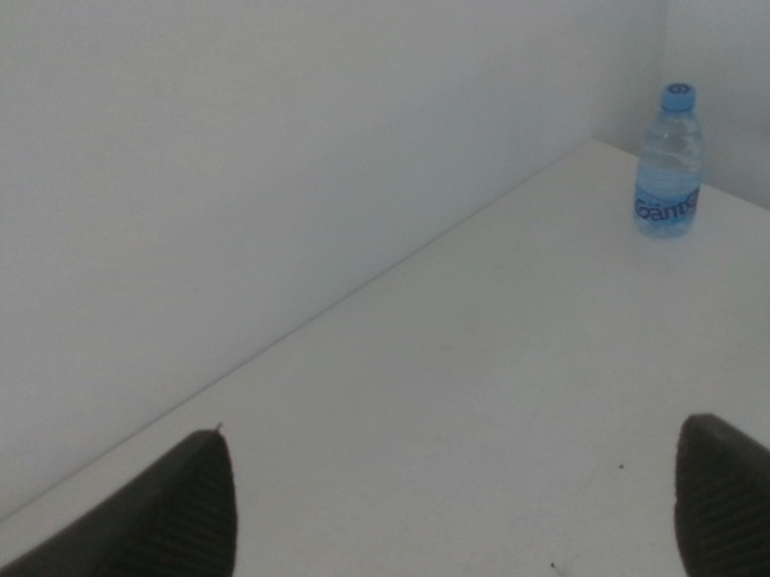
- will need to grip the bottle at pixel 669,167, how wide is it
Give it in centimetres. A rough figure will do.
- 6 cm
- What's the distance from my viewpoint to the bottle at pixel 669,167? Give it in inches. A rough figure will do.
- 28 in
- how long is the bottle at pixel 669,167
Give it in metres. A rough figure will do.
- 0.16 m
